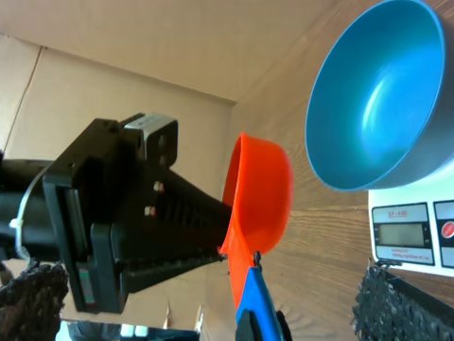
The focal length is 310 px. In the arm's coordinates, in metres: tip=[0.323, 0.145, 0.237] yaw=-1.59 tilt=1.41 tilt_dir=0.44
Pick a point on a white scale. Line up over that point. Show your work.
White scale: pixel (445, 232)
Spot straight below the gripper: (240, 285)
Offset right in the image: about -0.069 m (measured in the arm's xy plane; from this camera angle, the point appears right of the landing spot)
Offset up in the image: about 0.087 m
Image right, in the arm's axes = (cos(yaw), sin(yaw)) = (cos(-1.59), sin(-1.59)) = (-0.019, -1.000)
Image up, in the arm's axes = (-sin(yaw), cos(yaw)) = (1.000, -0.019)
Move = offset right * image right + offset up * image up = -0.069 * (-0.019, -1.000) + 0.087 * (1.000, -0.019) = (0.088, 0.067) m
Target = tip + move = (0.323, 0.145) + (0.088, 0.067) = (0.411, 0.212) m
Length of the move = sqrt(0.088^2 + 0.067^2) = 0.111 m
Lined up before the move (within 0.02 m)? 0.111 >= 0.02, so no
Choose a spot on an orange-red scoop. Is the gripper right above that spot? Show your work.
Orange-red scoop: pixel (261, 189)
Spot straight below the gripper: (240, 285)
Offset right in the image: about -0.012 m (measured in the arm's xy plane; from this camera angle, the point appears right of the landing spot)
Offset up in the image: about 0.048 m
Image right, in the arm's axes = (cos(yaw), sin(yaw)) = (cos(-1.59), sin(-1.59)) = (-0.019, -1.000)
Image up, in the arm's axes = (-sin(yaw), cos(yaw)) = (1.000, -0.019)
Move = offset right * image right + offset up * image up = -0.012 * (-0.019, -1.000) + 0.048 * (1.000, -0.019) = (0.048, 0.011) m
Target = tip + move = (0.323, 0.145) + (0.048, 0.011) = (0.371, 0.156) m
Length of the move = sqrt(0.048^2 + 0.011^2) = 0.049 m
Lined up (within 0.02 m)? 0.049 >= 0.02, so no
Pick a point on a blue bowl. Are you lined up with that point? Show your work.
Blue bowl: pixel (380, 95)
Spot straight below the gripper: (240, 285)
Offset right in the image: about -0.049 m (measured in the arm's xy plane; from this camera angle, the point appears right of the landing spot)
Offset up in the image: about 0.233 m
Image right, in the arm's axes = (cos(yaw), sin(yaw)) = (cos(-1.59), sin(-1.59)) = (-0.019, -1.000)
Image up, in the arm's axes = (-sin(yaw), cos(yaw)) = (1.000, -0.019)
Move = offset right * image right + offset up * image up = -0.049 * (-0.019, -1.000) + 0.233 * (1.000, -0.019) = (0.234, 0.045) m
Target = tip + move = (0.323, 0.145) + (0.234, 0.045) = (0.557, 0.190) m
Length of the move = sqrt(0.234^2 + 0.045^2) = 0.238 m
Lined up (within 0.02 m)? 0.238 >= 0.02, so no
